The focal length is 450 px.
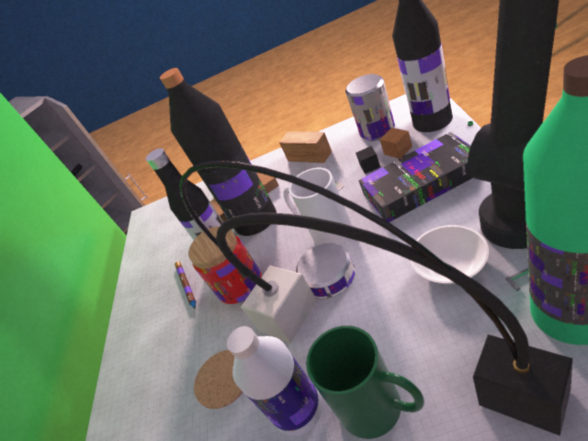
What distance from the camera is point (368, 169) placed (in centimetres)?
82.9

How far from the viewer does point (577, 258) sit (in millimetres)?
399

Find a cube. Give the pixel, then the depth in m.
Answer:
[367, 160], 0.816 m

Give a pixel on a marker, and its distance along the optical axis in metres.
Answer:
(186, 284), 0.781 metres

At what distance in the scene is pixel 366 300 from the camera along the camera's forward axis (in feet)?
2.074

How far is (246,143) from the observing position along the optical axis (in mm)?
2829

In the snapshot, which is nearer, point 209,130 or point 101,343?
point 209,130

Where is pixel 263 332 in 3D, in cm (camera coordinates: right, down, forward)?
(-4.5, 16.3, 65.4)

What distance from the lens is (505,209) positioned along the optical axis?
58.2 centimetres

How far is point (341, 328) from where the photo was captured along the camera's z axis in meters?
0.482

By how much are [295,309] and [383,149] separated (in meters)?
0.377

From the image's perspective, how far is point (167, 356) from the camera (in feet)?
2.279

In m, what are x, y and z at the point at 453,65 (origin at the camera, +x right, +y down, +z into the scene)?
(0.919, -0.892, 2.587)

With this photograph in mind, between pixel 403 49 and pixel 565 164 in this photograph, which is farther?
pixel 403 49

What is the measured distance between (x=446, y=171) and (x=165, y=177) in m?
0.437

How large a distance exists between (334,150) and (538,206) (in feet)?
1.863

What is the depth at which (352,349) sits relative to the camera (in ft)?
1.673

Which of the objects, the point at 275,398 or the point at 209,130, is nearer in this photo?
the point at 275,398

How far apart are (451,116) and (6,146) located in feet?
2.695

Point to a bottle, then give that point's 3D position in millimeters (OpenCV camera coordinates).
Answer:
(212, 143), at (-127, -120, 701)

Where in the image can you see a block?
(396, 142)
